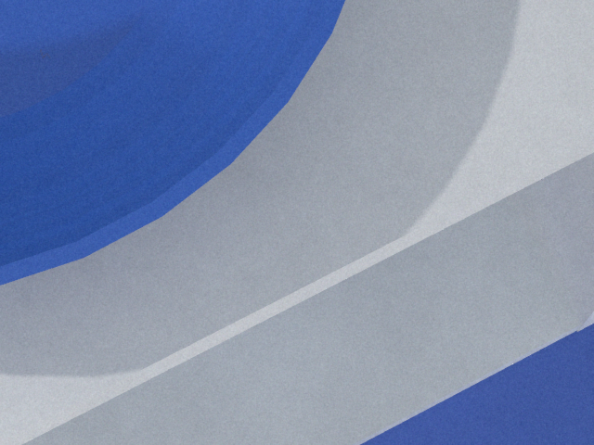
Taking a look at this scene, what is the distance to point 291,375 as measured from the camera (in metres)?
0.544

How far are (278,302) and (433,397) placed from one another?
10.42 inches

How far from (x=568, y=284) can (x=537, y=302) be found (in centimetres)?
1.5

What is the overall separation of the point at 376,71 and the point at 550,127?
0.033 metres

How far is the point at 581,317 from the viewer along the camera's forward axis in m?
0.545

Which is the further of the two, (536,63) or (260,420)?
(260,420)

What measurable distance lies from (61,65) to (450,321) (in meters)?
0.281

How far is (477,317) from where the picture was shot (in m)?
0.550

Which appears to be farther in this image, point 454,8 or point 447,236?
point 447,236

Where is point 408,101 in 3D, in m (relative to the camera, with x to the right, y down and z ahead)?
(0.020, -0.022, 0.294)

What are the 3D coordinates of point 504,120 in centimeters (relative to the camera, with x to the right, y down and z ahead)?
(3.7, -1.8, 29.3)

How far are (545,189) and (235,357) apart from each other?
118 mm

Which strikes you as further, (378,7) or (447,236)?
(447,236)

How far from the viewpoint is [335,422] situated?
1.772 feet

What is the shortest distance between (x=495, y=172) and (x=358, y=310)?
0.264 m

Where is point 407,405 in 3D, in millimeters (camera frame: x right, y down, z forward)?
(37, 61, 541)

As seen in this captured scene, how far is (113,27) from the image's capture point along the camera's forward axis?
293 mm

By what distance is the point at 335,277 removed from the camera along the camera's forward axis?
290mm

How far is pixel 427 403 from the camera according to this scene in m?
0.542

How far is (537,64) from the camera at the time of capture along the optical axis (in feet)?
0.969

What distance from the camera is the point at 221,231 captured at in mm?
287
